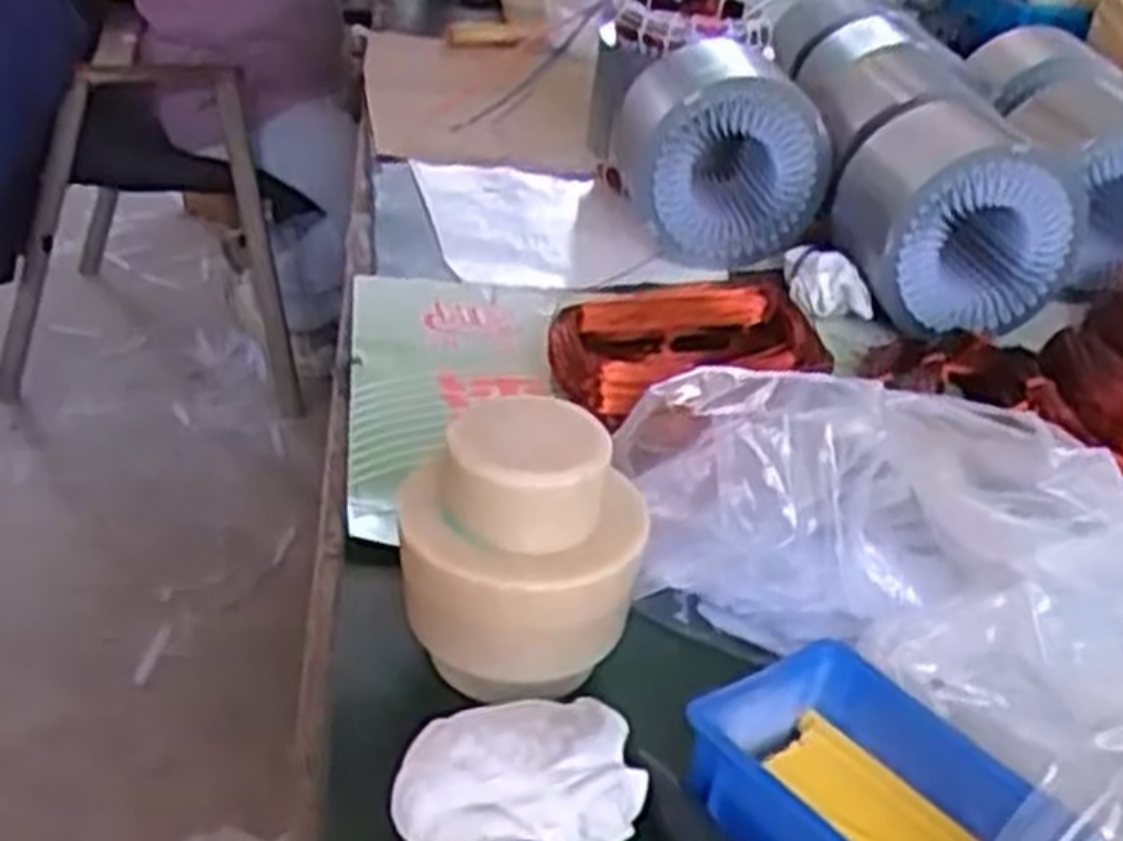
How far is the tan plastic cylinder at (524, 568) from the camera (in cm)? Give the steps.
Edges: (524, 394), (524, 700)
True size ≈ 14.2 cm
Size in the image = 700 − 394 = 306 px
Focal length ≈ 1220 px
Distance from the camera = focal length × true size / size in the image = 1220 × 14.2 / 306 = 56.6 cm
